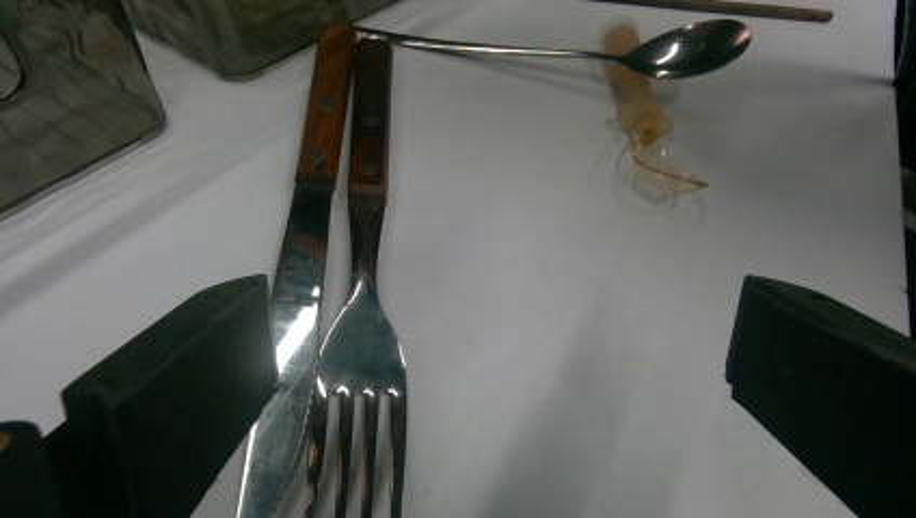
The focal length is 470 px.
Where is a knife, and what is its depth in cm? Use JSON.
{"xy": [277, 432], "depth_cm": 11.3}
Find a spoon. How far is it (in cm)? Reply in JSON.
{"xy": [694, 48], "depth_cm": 20.3}
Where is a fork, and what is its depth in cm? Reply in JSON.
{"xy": [361, 361], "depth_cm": 12.8}
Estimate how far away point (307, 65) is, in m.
0.210
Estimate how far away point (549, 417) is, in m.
0.129
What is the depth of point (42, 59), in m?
0.129
